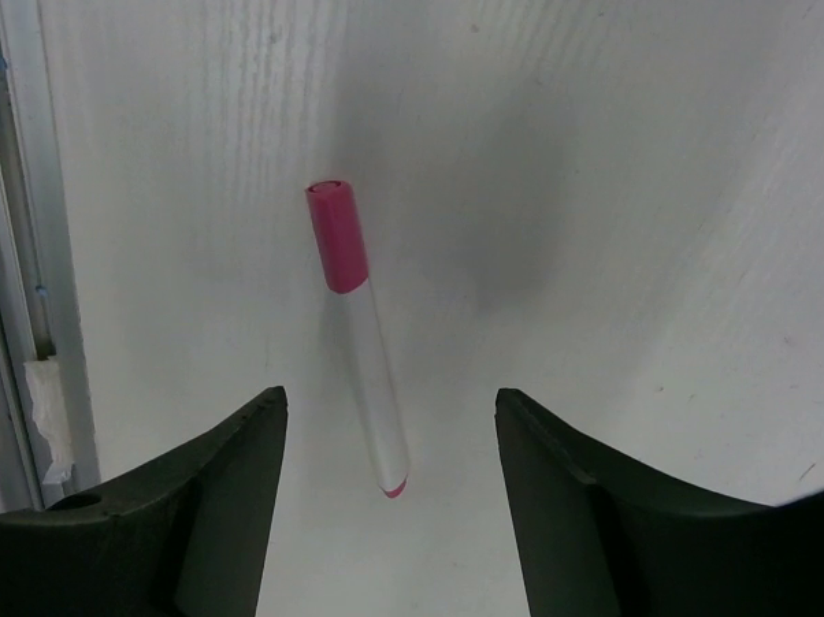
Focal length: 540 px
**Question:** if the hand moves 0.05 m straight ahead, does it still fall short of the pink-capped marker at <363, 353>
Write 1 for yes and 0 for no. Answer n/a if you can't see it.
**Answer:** 0

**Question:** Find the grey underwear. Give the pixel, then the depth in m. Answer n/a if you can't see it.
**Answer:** n/a

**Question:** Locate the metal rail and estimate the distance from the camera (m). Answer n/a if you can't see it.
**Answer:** <7, 257>, 0.168 m

